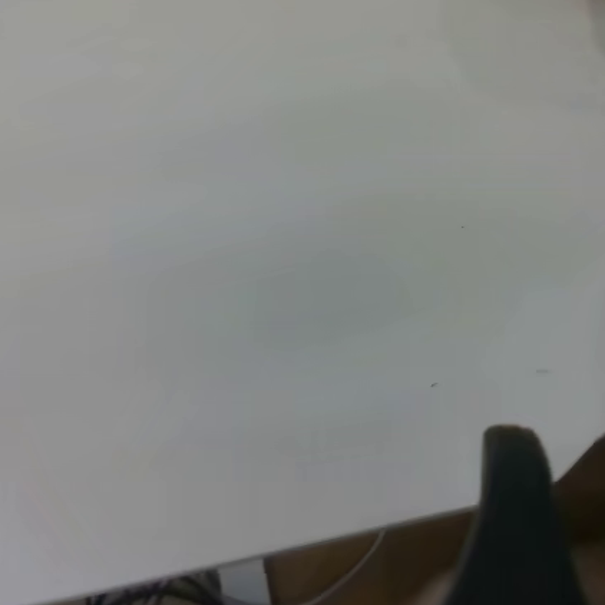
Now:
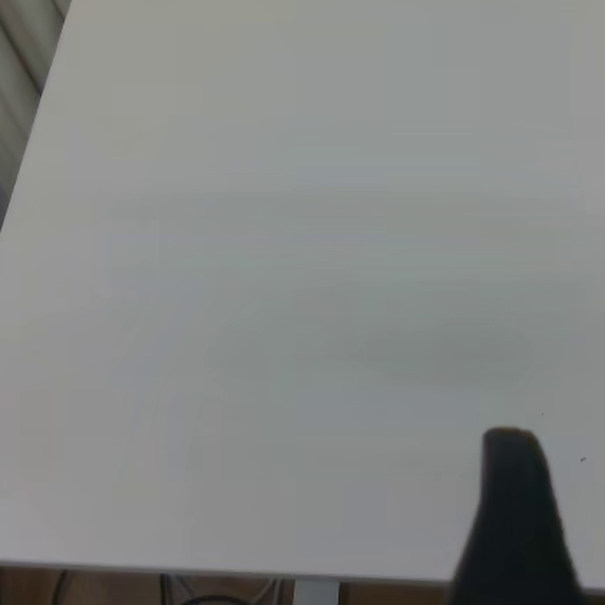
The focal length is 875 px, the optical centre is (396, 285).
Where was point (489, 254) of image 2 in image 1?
[301, 195]
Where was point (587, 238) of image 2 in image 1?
[396, 157]
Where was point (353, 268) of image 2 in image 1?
[161, 241]
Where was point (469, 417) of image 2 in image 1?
[314, 369]
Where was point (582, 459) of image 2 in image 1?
[433, 383]
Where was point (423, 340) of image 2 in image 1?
[251, 301]
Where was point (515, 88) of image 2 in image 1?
[292, 9]
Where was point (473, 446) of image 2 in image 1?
[324, 397]
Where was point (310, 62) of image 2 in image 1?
[62, 21]
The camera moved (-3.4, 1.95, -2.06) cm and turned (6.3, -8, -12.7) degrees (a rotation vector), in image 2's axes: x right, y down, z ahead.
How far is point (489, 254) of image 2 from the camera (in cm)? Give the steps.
Same point in image 1: (301, 195)
Lens distortion: small
Corrected for the turn = (301, 195) rotated by (-6.3, 8, 12.7) degrees = (434, 286)
Shift in x = 434 − 489 = -55 px
Pixels from centre = 434 − 396 = 38 px
Depth = (focal length × move right − pixels from centre × move ahead) ÷ shift = (875 × (-3.4) − 38 × (-2.06)) ÷ (-55) = (-2975 − (-78.28)) ÷ (-55) = -2896.72 ÷ (-55) = 52.7 cm
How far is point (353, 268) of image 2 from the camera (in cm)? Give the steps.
Same point in image 1: (161, 241)
Lens distortion: small
Corrected for the turn = (161, 241) rotated by (-6.3, 8, 12.7) degrees = (292, 301)
Shift in x = 292 − 353 = -61 px
Pixels from centre = 292 − 396 = -104 px
Depth = (focal length × move right − pixels from centre × move ahead) ÷ shift = (875 × (-3.4) − (-104) × (-2.06)) ÷ (-61) = (-2975 − 214.24) ÷ (-61) = -3189.24 ÷ (-61) = 52.3 cm
